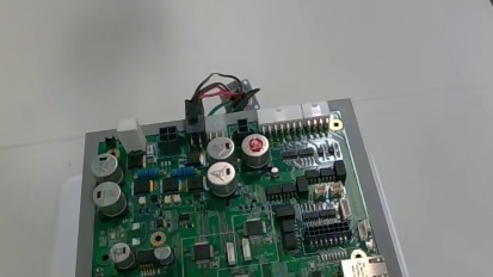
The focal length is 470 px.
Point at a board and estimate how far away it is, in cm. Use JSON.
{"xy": [299, 227], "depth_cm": 29.2}
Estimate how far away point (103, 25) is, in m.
0.615
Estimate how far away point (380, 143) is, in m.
0.496
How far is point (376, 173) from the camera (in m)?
0.476
